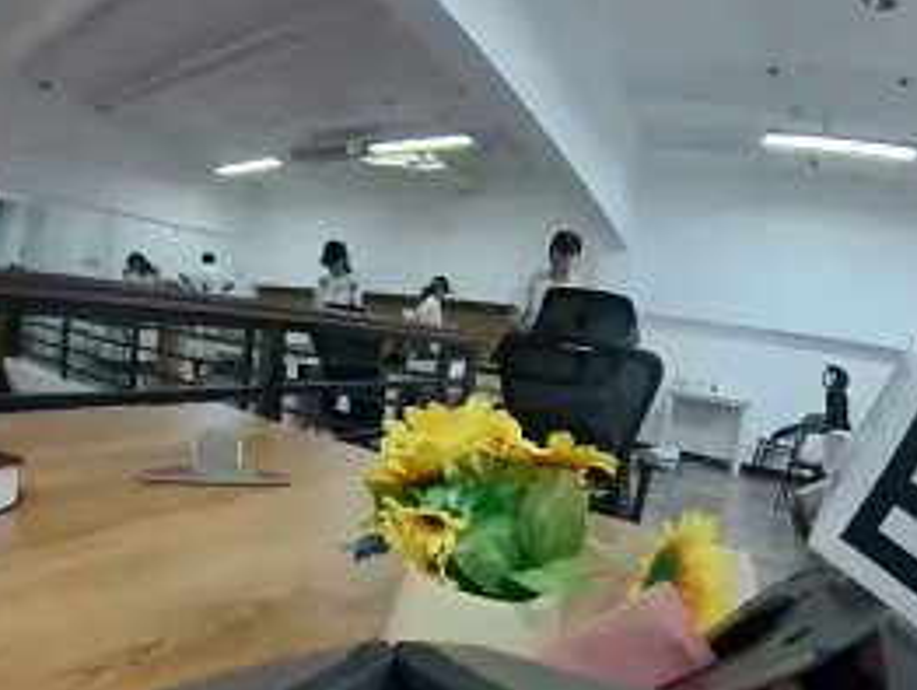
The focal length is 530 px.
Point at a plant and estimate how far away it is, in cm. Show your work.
Location: (484, 513)
Edges: (384, 463), (585, 534)
Span in pixels = sqrt((585 - 384)^2 + (534 - 463)^2) = 213 px
Real span ≈ 12.7 cm
Distance from the camera = focal length * real span / span in pixels = 530 * 12.7 / 213 = 31.6 cm
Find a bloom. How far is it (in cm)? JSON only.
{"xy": [687, 555], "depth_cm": 25.6}
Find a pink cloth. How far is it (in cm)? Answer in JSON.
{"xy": [649, 642], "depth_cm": 20.0}
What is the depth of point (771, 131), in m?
3.54
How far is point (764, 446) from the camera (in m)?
4.26
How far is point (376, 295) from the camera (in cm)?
593.6
